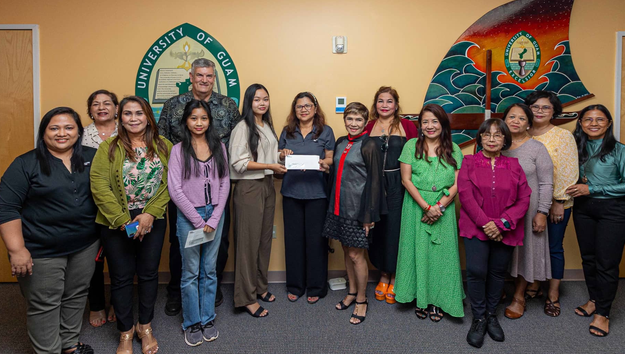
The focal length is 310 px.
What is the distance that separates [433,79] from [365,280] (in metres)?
2.04

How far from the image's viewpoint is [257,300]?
9.06 ft

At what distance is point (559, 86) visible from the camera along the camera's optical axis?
308cm

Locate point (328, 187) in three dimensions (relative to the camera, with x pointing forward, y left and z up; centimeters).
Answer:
(262, -14, -9)

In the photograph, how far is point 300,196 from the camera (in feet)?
8.71

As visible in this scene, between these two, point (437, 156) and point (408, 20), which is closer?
point (437, 156)

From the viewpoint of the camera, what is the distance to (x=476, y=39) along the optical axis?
3.07 metres

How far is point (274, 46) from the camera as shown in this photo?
3092mm

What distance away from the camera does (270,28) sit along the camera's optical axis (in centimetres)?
308

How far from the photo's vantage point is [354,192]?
7.69 feet

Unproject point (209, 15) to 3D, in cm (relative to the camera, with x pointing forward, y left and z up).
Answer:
(305, 99, 154)

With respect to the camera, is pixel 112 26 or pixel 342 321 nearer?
pixel 342 321

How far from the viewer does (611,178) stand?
93.8 inches

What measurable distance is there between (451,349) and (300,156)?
1714 mm

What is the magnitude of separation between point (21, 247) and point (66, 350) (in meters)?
0.81

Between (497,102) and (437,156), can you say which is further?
(497,102)

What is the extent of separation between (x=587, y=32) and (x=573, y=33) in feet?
0.46

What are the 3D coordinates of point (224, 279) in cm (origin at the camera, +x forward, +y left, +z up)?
(320, 90, -104)

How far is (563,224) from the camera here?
2.55 m

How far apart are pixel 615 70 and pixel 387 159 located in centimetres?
259

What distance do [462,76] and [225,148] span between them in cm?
238
